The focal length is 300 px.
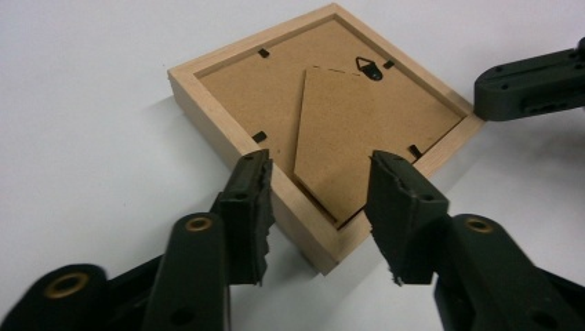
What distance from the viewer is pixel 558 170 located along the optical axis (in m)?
0.19

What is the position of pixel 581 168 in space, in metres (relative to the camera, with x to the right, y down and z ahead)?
(0.185, 0.002, 0.190)

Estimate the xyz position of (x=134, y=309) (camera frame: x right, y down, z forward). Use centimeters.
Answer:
(-3.2, 3.0, 6.1)

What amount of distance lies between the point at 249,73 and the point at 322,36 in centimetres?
5.6

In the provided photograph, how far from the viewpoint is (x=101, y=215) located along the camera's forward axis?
13.8cm

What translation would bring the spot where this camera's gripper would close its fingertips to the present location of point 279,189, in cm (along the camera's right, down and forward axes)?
(-1.5, 0.2, 0.9)

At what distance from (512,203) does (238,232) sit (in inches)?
6.67

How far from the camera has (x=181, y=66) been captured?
0.15 metres

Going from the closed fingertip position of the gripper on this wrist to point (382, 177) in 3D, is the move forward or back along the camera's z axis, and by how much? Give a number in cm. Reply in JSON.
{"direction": "back", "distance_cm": 2.6}

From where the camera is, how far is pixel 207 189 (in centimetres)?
15.1

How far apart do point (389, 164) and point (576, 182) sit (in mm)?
175

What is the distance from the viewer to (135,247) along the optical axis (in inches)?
5.22

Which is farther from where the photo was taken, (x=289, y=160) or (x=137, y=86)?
(x=137, y=86)

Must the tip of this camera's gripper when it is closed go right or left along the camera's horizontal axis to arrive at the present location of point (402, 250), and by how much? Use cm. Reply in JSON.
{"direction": "right", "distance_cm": 1.8}

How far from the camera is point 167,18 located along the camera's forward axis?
0.705ft

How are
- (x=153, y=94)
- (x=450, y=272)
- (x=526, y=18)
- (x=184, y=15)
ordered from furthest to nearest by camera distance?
(x=526, y=18)
(x=184, y=15)
(x=153, y=94)
(x=450, y=272)

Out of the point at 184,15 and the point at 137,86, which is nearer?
the point at 137,86

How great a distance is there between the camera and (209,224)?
0.229ft

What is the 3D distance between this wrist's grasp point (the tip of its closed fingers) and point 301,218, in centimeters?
1.5

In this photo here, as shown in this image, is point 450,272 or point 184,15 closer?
point 450,272

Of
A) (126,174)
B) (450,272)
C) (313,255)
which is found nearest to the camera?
(450,272)

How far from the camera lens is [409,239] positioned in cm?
7.3

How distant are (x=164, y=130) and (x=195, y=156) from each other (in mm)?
25

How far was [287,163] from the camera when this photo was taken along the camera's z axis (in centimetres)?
13.5

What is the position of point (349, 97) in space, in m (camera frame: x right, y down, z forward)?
(0.030, -0.036, 0.155)

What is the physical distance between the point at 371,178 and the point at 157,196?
105 millimetres

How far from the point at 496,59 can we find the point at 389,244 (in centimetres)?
23.2
